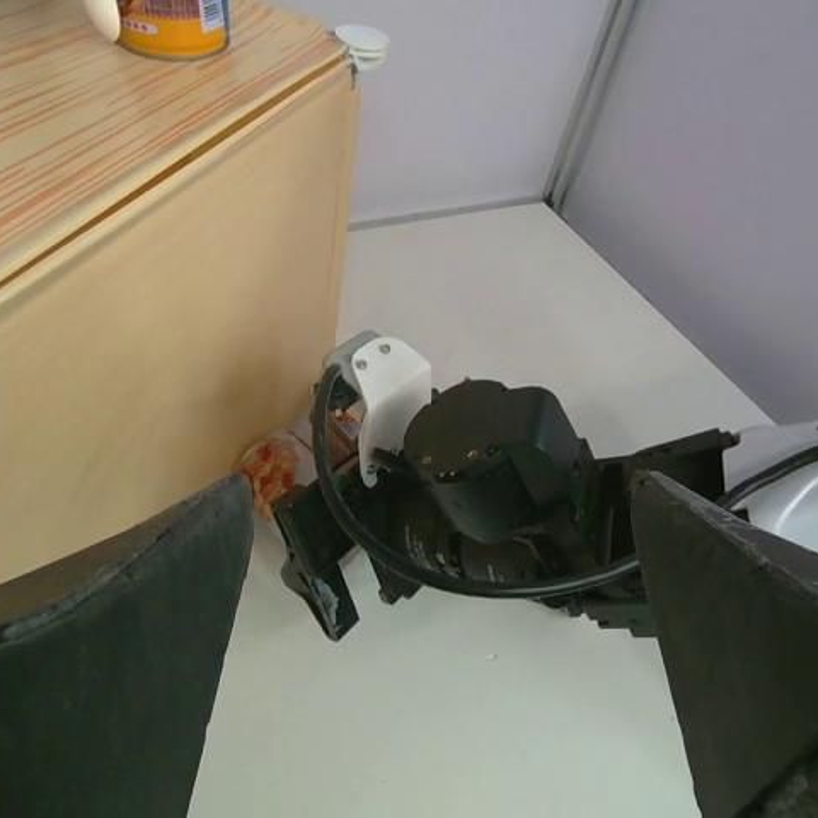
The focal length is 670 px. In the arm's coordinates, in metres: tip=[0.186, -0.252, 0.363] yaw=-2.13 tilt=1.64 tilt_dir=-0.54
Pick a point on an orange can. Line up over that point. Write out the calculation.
Orange can: pixel (169, 29)
Going straight down, the gripper lands: below the picture
Error right in the picture ≈ -0.146 m
Error up in the picture ≈ 0.305 m
Picture right, in the arm's axes = (cos(yaw), sin(yaw)) = (cos(-2.13), sin(-2.13)) = (-0.531, -0.848)
Picture up, in the arm's axes = (-sin(yaw), cos(yaw)) = (0.848, -0.531)
Move = error right × picture right + error up × picture up = -0.146 × (-0.531, -0.848) + 0.305 × (0.848, -0.531) = (0.336, -0.038) m
New position = tip + move = (0.186, -0.252) + (0.336, -0.038) = (0.522, -0.290) m
Distance to move = √(0.336² + (-0.038)²) = 0.338 m
Lined up before moving (within 0.02 m)? 0.338 ≥ 0.02, so no
